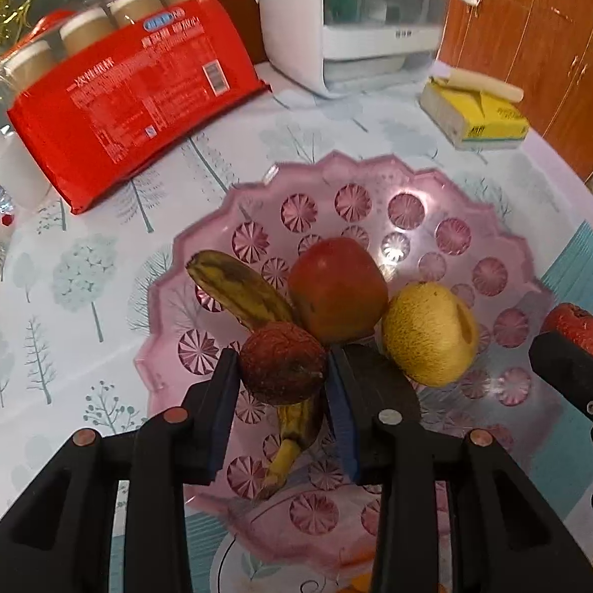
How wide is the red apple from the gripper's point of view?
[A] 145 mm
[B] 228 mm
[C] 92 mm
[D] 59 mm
D
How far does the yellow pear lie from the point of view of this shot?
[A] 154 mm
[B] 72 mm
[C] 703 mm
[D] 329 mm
A
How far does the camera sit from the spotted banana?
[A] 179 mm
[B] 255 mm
A
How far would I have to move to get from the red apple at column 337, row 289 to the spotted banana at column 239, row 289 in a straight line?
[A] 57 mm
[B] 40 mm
A
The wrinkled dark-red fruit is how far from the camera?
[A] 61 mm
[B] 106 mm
B
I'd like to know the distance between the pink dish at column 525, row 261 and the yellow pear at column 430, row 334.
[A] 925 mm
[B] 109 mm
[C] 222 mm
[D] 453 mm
B
